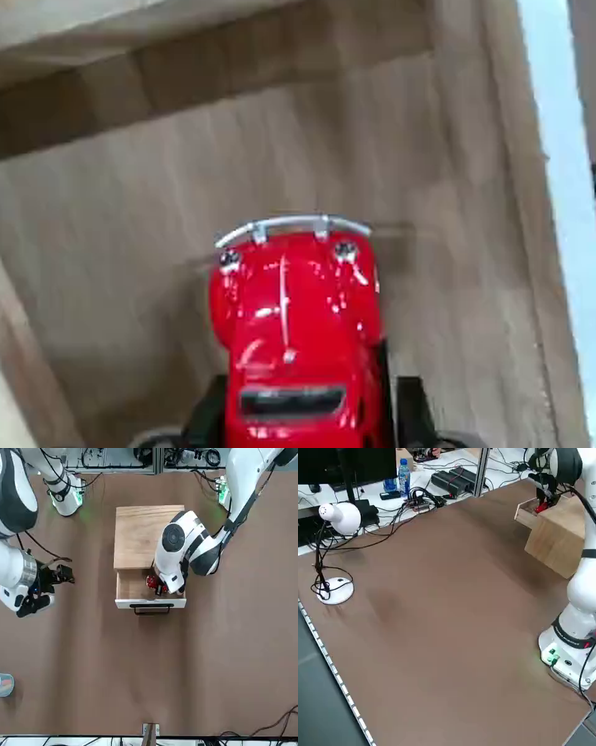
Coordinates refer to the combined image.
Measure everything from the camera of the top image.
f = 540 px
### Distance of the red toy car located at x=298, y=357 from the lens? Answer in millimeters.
123 millimeters

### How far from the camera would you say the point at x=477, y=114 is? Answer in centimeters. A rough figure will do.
13 centimeters

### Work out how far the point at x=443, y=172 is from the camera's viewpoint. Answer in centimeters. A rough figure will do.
16 centimeters

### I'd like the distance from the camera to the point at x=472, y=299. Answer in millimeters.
172 millimeters

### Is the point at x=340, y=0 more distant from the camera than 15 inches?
No

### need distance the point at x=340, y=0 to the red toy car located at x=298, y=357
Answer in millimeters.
101 millimeters

